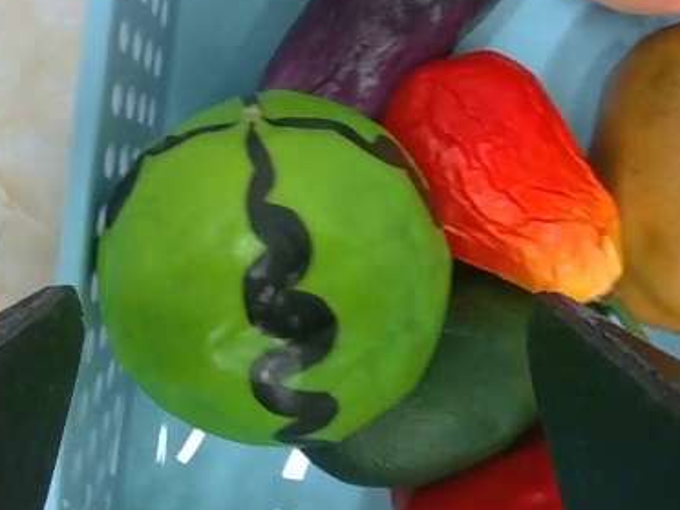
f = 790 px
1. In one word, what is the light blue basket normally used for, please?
Storage
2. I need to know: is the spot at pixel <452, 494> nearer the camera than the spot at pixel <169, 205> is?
No
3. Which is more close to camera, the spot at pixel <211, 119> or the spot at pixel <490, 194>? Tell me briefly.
Pretty sure it's the spot at pixel <211, 119>.
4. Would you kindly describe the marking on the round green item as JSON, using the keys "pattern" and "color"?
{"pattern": "wavy stripes", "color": "black"}
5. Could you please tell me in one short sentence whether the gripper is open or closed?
The gripper is open.
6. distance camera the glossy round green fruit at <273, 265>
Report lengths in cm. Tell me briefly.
Maybe 14.9cm.
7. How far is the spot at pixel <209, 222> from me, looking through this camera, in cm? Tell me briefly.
14.9cm, roughly.
